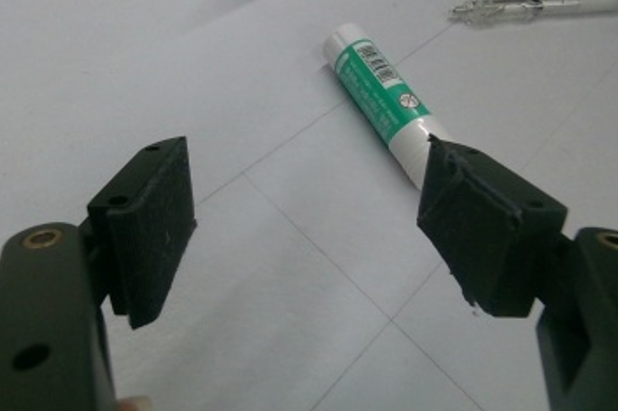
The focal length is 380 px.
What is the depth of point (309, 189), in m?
0.180
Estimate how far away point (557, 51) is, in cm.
24.8
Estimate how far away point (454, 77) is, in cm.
22.7
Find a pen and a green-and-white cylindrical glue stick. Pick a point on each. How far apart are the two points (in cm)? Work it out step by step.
Pen: pixel (482, 13), depth: about 25.7 cm
Green-and-white cylindrical glue stick: pixel (403, 123), depth: about 17.6 cm
Offset across the image: about 12.2 cm
Depth offset = 25.7 - 17.6 = 8.1 cm
Straight-line distance = sqrt(offset across the image^2 + depth offset^2) = sqrt(12.2^2 + 8.1^2) = 14.6 cm
